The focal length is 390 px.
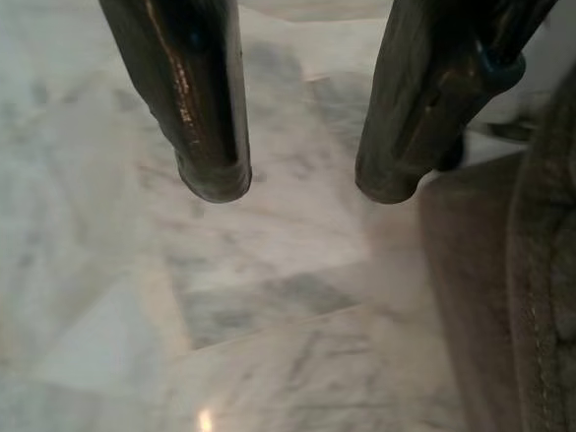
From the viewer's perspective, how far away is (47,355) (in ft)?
2.57

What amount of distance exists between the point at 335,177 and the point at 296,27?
9.81 inches

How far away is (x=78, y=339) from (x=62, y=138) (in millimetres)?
387

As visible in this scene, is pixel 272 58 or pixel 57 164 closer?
pixel 272 58

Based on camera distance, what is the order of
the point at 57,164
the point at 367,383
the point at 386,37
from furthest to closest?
the point at 57,164 > the point at 367,383 > the point at 386,37

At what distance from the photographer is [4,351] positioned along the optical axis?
80.4 centimetres

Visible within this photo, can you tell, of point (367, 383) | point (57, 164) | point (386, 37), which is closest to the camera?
point (386, 37)

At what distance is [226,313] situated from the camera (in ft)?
2.14

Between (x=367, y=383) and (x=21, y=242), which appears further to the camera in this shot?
(x=21, y=242)

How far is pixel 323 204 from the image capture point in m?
0.62

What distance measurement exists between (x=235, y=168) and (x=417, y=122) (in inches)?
1.50

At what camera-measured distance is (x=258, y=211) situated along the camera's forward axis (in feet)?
2.09

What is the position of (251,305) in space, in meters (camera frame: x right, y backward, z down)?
(-0.059, -0.643, 0.147)

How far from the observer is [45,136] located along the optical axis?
2.491 ft

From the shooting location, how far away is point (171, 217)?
669 millimetres

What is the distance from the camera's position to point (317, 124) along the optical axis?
616 millimetres

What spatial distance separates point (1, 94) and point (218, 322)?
2.067ft

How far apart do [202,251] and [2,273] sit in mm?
454

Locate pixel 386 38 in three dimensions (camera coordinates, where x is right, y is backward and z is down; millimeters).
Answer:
(20, -77, -36)

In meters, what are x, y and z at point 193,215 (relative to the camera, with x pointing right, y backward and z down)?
(-0.157, -0.658, -0.001)

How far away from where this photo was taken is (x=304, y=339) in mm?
631

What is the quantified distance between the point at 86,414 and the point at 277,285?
486 millimetres

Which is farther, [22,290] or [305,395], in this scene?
[22,290]
